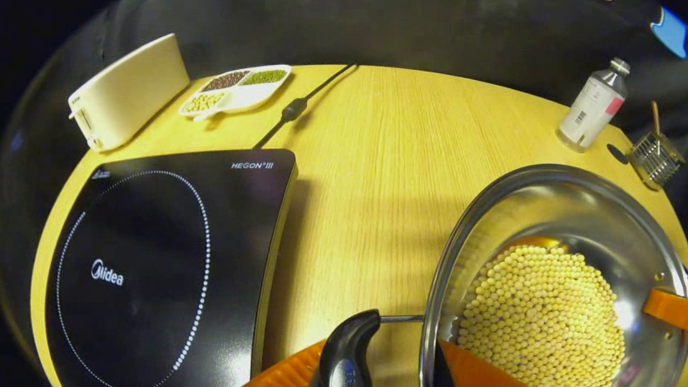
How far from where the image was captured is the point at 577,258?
16.4 centimetres

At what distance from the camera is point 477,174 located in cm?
25.0

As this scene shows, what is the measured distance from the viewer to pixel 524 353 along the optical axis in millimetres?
122

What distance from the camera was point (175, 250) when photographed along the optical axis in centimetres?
14.9

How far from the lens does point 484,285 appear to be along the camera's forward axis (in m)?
0.163

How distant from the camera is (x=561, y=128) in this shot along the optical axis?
296 mm

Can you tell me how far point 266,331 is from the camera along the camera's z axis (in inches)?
6.19

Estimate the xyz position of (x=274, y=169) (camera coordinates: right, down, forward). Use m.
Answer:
(-0.051, -0.021, 0.193)

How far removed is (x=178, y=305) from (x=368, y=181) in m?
0.191

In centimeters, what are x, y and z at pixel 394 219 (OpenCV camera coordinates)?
(4.2, 2.4, 21.5)

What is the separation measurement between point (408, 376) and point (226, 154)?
0.234 metres

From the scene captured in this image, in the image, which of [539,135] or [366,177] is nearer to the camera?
[366,177]

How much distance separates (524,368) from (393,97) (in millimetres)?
373

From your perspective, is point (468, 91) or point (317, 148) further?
point (468, 91)

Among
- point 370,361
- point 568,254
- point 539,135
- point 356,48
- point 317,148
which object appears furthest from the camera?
point 356,48

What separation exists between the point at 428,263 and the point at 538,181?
108 mm

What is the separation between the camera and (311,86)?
1.205 feet

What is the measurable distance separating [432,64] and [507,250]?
15.88 inches

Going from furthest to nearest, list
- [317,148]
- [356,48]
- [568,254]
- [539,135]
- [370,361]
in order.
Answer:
[356,48] > [539,135] > [317,148] > [568,254] > [370,361]

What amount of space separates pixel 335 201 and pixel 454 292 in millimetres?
128

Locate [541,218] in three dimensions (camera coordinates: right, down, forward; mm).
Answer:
(154, 17, 167)

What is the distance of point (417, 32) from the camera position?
365mm

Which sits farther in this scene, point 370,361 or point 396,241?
point 396,241
